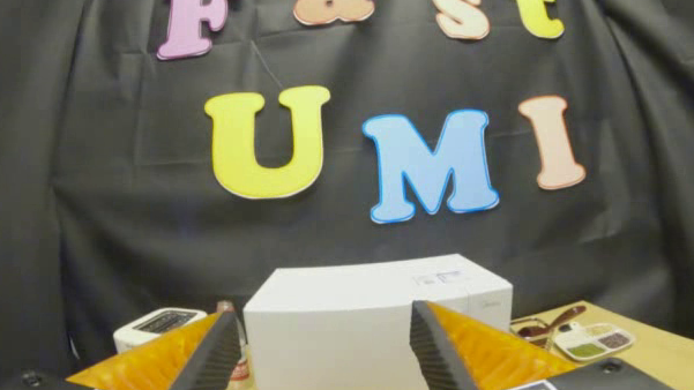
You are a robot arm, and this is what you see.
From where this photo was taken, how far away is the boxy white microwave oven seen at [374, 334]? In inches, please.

21.5 inches

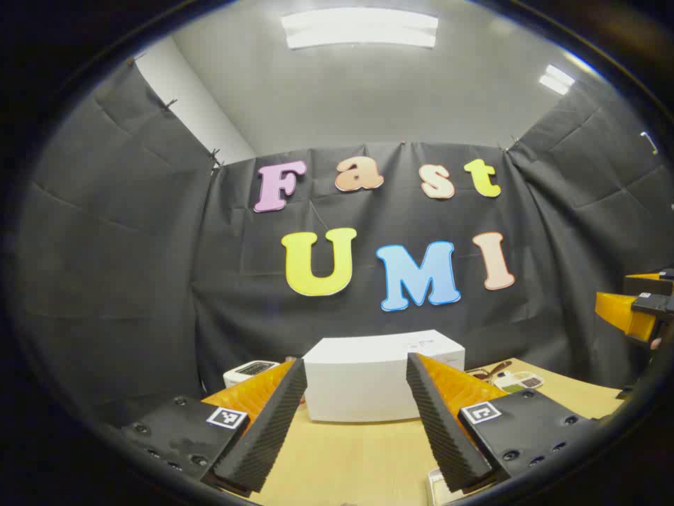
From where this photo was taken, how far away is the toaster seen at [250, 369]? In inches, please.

25.6 inches

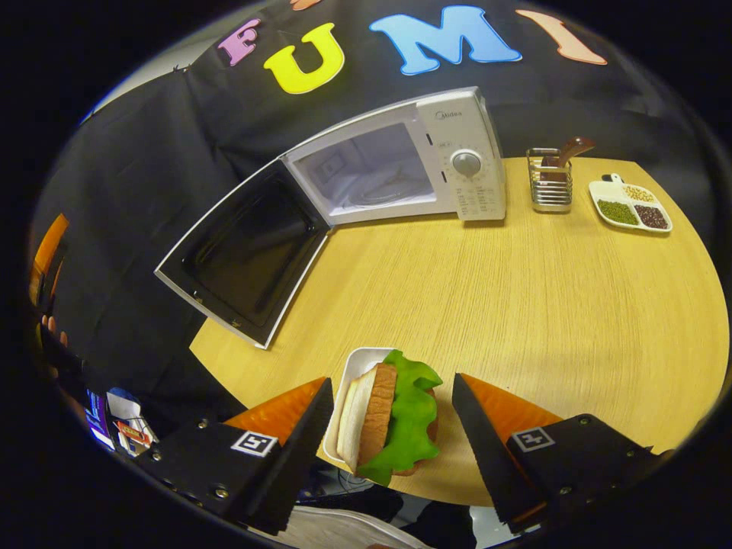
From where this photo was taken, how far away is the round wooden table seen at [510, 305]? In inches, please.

10.1 inches

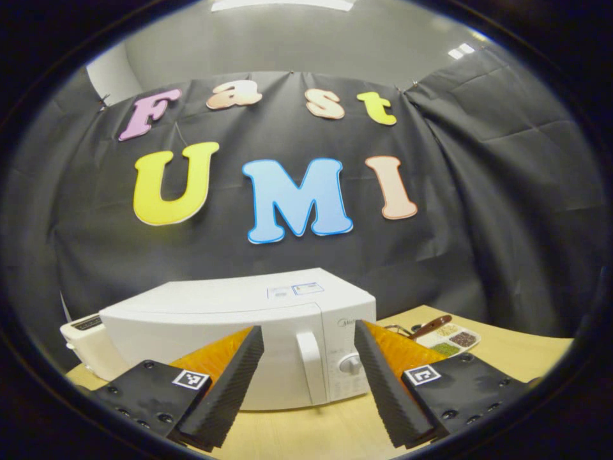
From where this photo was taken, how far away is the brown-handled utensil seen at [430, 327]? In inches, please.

10.3 inches

